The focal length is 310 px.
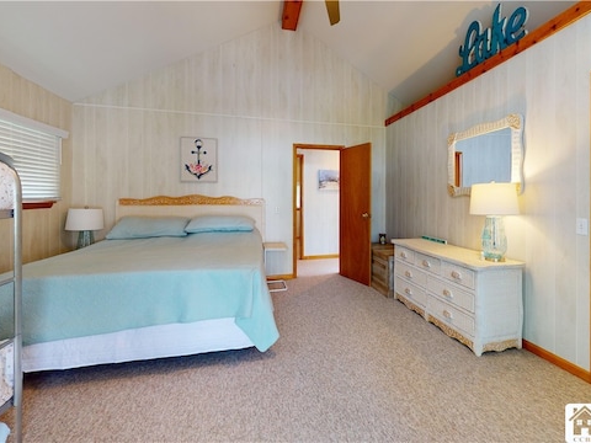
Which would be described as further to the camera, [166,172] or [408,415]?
[166,172]

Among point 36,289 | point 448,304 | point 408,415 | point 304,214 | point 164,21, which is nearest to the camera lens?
point 408,415

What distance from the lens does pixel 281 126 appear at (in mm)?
4493

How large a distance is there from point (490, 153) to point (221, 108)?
11.1 ft

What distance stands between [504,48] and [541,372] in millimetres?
2443

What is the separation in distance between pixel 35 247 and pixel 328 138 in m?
3.63

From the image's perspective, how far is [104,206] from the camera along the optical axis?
423cm

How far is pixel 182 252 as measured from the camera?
2.62 meters

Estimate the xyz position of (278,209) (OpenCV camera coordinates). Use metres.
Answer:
(-0.21, -0.17, 4.55)

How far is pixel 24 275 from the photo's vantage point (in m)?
2.05

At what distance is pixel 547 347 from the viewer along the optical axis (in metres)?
1.99

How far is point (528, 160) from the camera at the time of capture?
2.14 metres

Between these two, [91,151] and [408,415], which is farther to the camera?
[91,151]

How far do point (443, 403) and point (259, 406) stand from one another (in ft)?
3.33

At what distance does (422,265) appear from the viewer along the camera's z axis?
2.82m

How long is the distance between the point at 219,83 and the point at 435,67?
2795 mm

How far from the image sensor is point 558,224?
6.29 ft

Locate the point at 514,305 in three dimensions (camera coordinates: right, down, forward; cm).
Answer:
(163, 63, 215)

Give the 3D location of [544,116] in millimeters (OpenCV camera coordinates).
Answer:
(1746, -737, 2000)

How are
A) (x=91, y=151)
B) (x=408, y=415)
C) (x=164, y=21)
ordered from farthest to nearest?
1. (x=91, y=151)
2. (x=164, y=21)
3. (x=408, y=415)

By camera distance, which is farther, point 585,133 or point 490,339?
point 490,339

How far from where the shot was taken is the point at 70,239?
13.2 ft

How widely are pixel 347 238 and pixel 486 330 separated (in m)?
2.49
